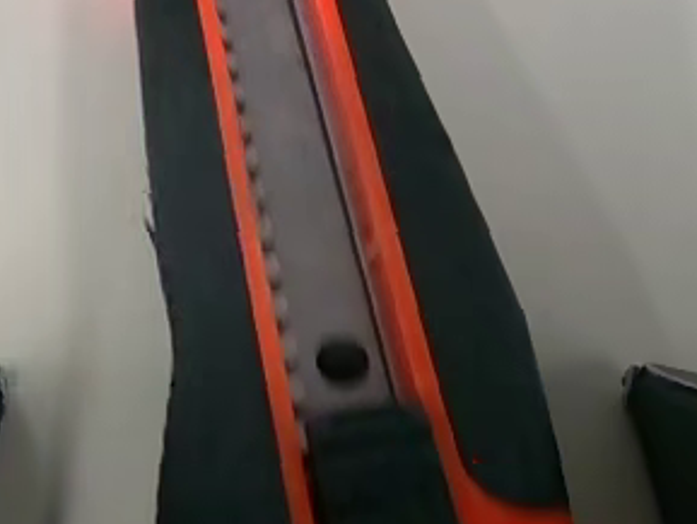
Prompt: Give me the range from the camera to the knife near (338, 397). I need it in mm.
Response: 83 millimeters, roughly.

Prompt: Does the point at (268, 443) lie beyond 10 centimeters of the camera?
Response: nope

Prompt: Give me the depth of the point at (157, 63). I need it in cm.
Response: Roughly 10.0 centimeters.

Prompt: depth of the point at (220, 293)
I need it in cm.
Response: About 8.5 centimeters from the camera.

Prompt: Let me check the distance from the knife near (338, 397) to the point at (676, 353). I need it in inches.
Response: About 1.7 inches apart.

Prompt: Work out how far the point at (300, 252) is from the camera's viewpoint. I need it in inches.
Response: Depth: 3.6 inches.

